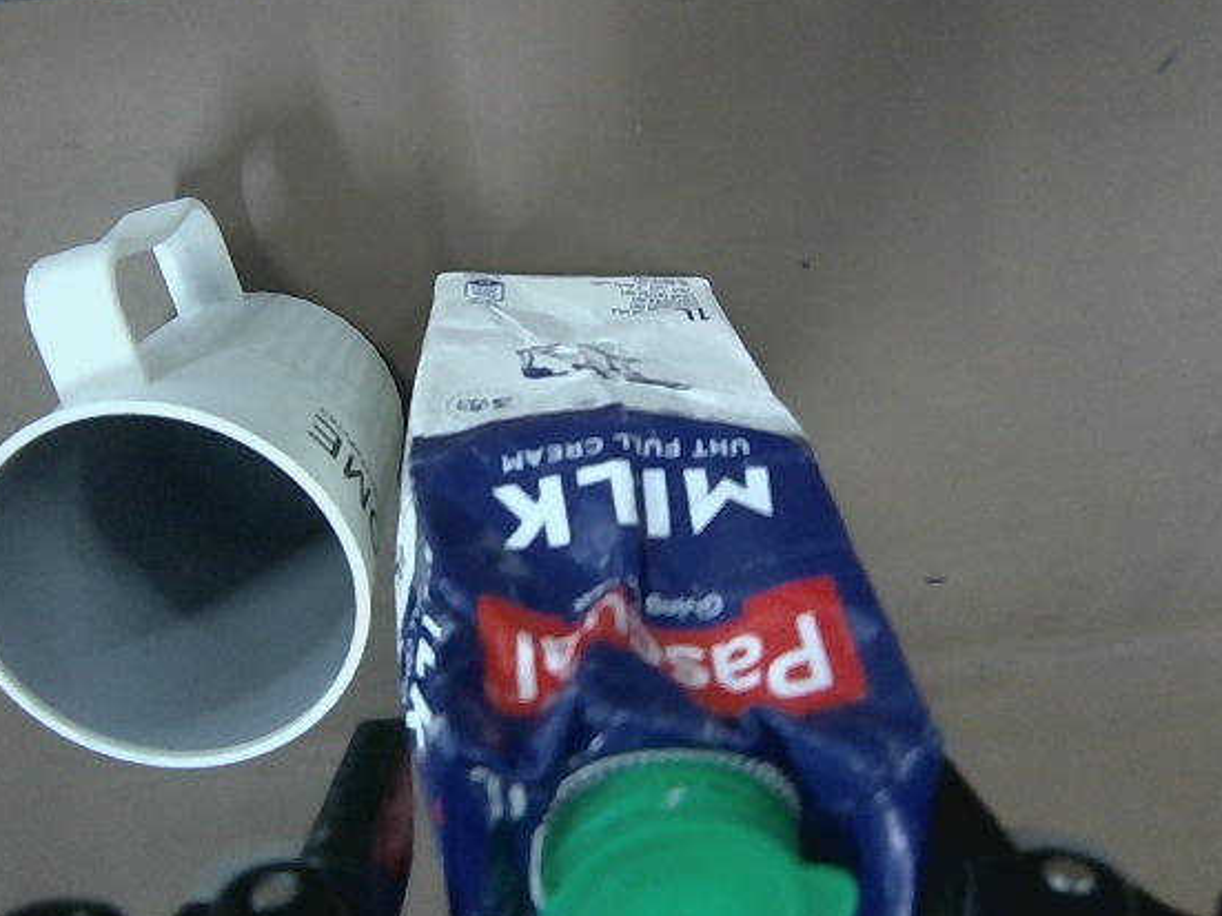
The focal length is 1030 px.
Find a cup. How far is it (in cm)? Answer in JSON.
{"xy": [178, 571], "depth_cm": 25.9}
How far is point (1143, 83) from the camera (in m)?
0.265
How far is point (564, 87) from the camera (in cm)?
25.8
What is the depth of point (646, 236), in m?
0.273
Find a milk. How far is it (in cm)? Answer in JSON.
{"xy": [666, 595], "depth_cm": 13.8}
